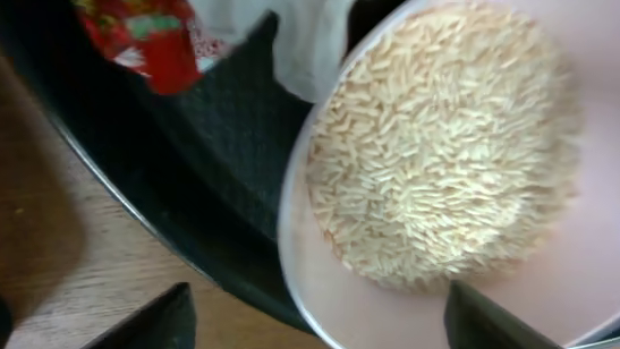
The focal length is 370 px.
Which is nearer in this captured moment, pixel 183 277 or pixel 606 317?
pixel 606 317

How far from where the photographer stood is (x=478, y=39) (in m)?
0.111

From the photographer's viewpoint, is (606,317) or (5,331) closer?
(606,317)

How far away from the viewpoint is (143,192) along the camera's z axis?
111mm

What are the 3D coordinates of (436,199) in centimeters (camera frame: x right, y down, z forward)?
(4.7, 0.9, 13.3)

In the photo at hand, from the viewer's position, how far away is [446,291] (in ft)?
0.485

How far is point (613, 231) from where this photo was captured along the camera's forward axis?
0.123 m

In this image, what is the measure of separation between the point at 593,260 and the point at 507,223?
0.099 ft

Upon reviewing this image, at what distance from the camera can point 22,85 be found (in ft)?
0.372

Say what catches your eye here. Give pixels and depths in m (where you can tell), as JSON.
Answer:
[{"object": "round black tray", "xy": [220, 146], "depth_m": 0.124}, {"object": "small pink bowl", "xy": [594, 248], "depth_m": 0.127}, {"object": "red snack wrapper", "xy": [129, 17]}, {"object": "white napkin", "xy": [298, 23]}]

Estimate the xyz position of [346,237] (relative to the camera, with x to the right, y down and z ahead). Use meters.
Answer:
(0.013, 0.023, 0.135)

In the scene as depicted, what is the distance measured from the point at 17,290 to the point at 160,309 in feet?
0.346

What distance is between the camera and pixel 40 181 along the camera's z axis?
4.99 inches

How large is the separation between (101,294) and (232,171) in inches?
3.05

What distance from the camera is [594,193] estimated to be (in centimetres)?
12.8

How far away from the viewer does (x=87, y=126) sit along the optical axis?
0.334 feet

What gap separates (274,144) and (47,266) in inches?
3.92
